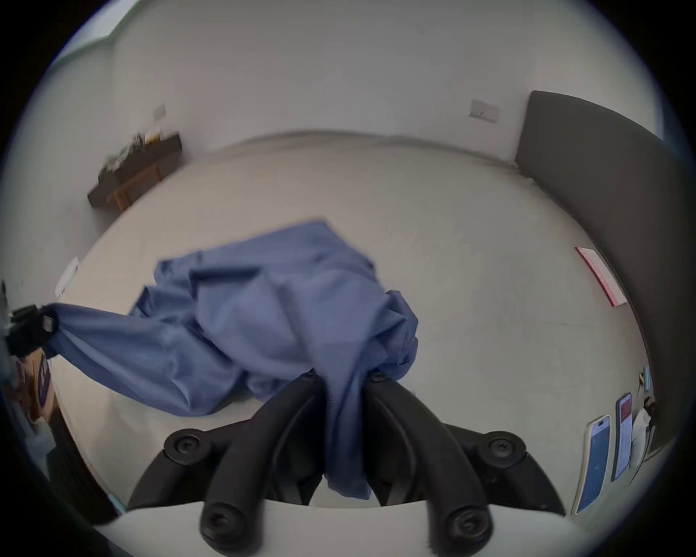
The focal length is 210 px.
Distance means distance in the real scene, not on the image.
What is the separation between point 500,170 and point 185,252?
1.153 metres

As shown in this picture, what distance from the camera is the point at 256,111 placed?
2.861 feet

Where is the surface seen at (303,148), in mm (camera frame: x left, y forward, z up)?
(188, 746, 551)

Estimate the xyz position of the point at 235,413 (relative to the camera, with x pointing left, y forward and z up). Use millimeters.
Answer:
(109, 152, -129)

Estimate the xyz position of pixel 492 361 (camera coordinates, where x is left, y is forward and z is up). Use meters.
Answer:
(-0.165, 0.186, -0.094)

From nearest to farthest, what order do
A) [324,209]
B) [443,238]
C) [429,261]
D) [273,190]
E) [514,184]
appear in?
[429,261] < [443,238] < [324,209] < [273,190] < [514,184]

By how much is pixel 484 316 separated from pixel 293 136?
3.901ft

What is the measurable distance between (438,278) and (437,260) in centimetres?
3.5

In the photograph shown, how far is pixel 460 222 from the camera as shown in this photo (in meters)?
0.363

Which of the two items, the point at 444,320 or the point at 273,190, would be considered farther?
the point at 273,190

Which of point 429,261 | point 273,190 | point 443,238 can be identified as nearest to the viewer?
point 429,261

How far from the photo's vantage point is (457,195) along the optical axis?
0.447 m

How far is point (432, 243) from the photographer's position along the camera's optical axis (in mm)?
316

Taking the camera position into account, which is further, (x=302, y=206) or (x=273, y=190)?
(x=273, y=190)

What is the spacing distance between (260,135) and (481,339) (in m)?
1.419

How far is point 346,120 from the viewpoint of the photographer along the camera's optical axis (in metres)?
0.901

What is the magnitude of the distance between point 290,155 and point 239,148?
527 millimetres

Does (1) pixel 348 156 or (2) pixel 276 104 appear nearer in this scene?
(1) pixel 348 156

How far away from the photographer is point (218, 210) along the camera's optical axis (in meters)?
0.419

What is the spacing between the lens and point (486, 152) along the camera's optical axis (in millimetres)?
861

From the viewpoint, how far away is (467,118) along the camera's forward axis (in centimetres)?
75.6

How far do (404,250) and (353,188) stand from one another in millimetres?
236

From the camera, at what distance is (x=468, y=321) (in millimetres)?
222
